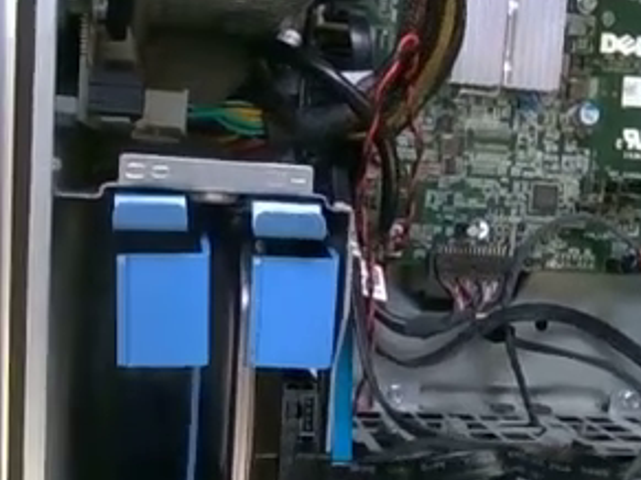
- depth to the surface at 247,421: 8.1 in
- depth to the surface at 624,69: 14.1 in
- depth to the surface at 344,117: 11.3 in
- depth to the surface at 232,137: 11.0 in
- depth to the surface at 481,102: 13.7 in
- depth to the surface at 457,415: 14.2 in
